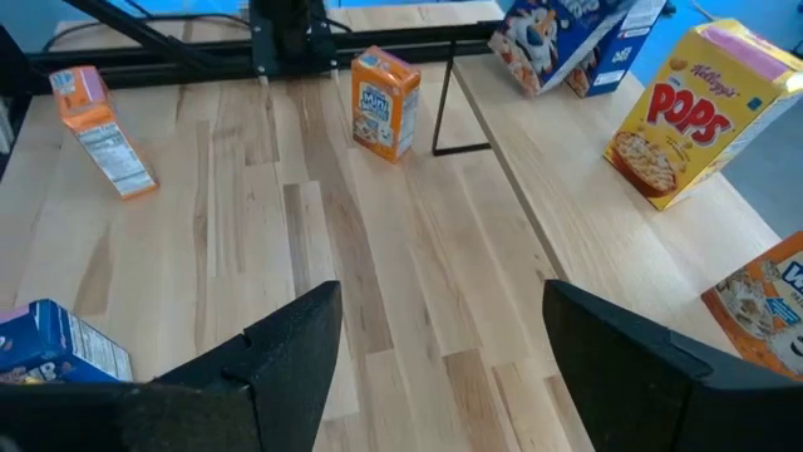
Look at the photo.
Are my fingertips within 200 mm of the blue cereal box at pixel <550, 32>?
No
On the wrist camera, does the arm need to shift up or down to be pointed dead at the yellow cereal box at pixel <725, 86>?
up
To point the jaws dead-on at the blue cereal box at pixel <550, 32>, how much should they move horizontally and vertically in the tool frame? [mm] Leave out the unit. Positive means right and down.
[112, -91]
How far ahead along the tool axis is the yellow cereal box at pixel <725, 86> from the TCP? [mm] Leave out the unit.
184
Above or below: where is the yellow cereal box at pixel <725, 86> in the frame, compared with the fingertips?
Above
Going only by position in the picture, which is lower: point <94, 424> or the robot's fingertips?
Point <94, 424>
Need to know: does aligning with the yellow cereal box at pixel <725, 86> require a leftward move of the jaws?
No
